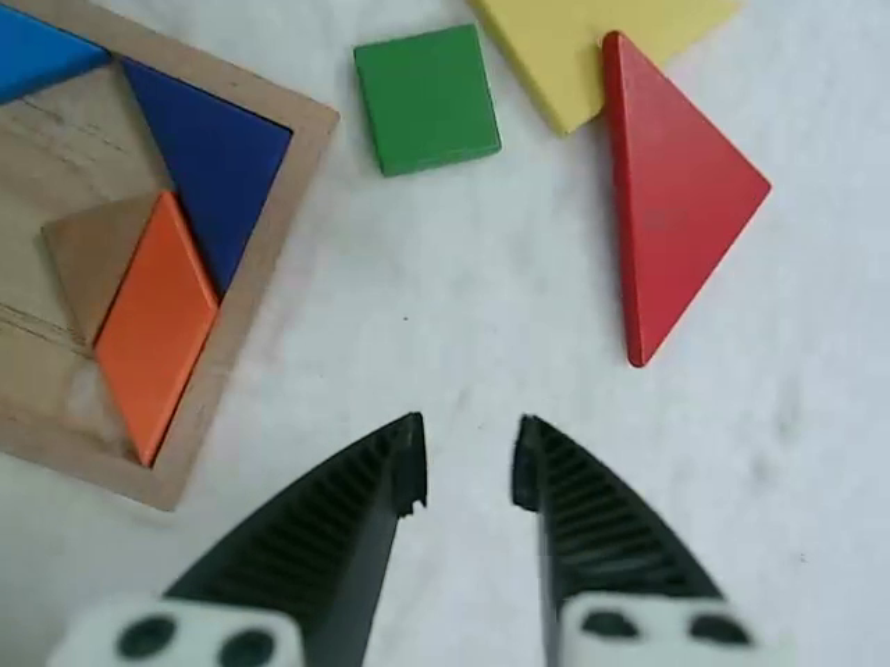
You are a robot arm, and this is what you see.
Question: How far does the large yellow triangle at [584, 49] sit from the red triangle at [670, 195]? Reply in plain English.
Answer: The estimated distance from the large yellow triangle at [584, 49] to the red triangle at [670, 195] is 0.049 metres.

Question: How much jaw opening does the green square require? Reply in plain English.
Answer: Edge to edge, the green square spans 0.035 metres.

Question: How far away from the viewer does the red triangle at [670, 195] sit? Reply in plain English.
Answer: Relative to the camera, the red triangle at [670, 195] sits at a depth of 0.184 metres.

